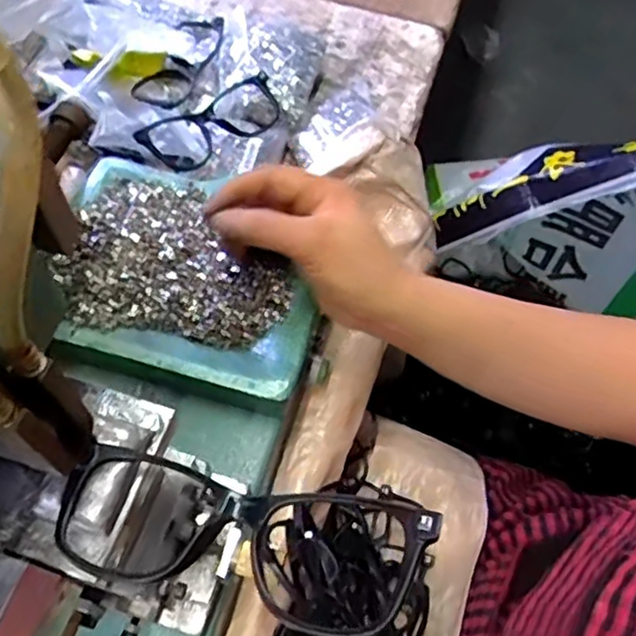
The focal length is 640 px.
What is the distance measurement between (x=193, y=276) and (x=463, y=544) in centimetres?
30.0

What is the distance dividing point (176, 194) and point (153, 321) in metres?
0.10

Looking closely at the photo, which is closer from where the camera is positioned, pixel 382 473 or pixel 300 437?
pixel 300 437

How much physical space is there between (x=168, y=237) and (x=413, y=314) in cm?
17.8

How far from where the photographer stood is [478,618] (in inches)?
17.18

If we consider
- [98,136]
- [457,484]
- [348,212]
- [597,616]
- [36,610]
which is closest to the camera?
[36,610]

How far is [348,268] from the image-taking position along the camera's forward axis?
36.2 cm

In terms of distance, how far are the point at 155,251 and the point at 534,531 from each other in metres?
0.36

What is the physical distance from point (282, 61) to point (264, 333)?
319mm

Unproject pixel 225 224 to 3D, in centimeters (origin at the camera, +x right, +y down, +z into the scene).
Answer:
(-5.3, -5.4, 36.8)

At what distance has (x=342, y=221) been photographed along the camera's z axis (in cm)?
36.4

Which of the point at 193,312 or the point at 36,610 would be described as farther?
the point at 193,312

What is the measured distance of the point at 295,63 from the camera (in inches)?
24.18

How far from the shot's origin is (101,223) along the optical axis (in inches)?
17.31

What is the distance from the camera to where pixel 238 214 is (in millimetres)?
366

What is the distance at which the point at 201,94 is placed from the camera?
59.7 cm

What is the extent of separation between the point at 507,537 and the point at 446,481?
65 mm

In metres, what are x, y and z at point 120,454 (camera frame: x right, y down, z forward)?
(-0.077, 0.053, 0.250)

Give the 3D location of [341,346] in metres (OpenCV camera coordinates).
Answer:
(0.018, 0.021, 0.488)

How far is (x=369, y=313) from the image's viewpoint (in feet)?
1.25

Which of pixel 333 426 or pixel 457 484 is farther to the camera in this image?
pixel 457 484

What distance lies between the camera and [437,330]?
384 millimetres

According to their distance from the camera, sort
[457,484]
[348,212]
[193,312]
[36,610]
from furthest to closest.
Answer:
[457,484] > [193,312] > [348,212] > [36,610]
